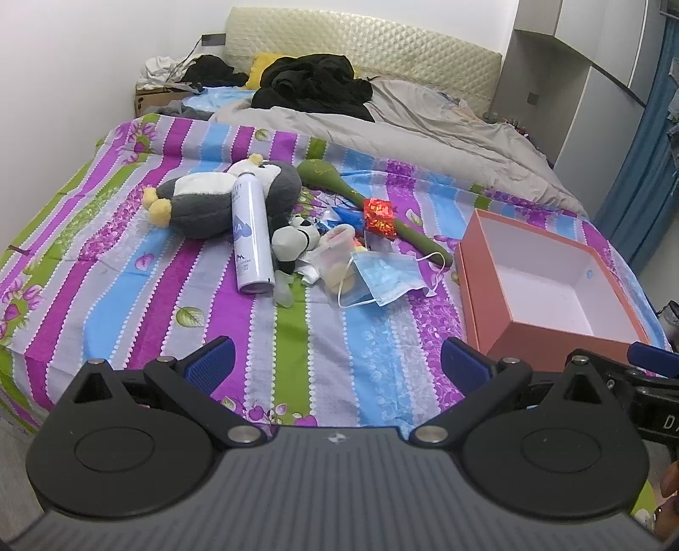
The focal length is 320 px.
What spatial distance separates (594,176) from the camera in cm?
177.9

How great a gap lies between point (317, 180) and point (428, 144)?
0.384 m

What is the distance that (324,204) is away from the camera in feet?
2.323

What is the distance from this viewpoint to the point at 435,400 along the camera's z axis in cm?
39.1

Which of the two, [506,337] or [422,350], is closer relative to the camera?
[506,337]

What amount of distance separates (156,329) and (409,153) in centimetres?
77.0

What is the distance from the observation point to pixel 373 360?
425 millimetres

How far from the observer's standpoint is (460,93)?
1828 millimetres

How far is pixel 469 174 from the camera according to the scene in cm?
86.1

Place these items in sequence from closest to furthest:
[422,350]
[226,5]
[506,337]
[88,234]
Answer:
[506,337] < [422,350] < [88,234] < [226,5]

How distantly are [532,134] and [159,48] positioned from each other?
2.731 meters

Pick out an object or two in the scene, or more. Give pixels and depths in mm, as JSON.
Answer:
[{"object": "white spray can", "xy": [251, 237], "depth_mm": 491}, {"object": "grey-and-white penguin plush", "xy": [221, 195], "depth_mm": 527}, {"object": "striped bedsheet", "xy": [127, 271], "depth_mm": 475}, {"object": "small black-and-white plush", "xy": [297, 240], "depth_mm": 529}, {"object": "blue face mask", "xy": [386, 276], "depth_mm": 501}, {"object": "crumpled grey duvet", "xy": [425, 123], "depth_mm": 1124}]

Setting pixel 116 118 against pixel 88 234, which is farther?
pixel 116 118

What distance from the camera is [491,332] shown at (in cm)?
40.3

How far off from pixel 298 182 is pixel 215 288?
0.287 meters

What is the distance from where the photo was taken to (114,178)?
69.3cm

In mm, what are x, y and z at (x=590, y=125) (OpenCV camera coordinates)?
(1739, -972, 1505)

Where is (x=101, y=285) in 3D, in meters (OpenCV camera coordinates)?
(-0.399, 0.032, 0.425)
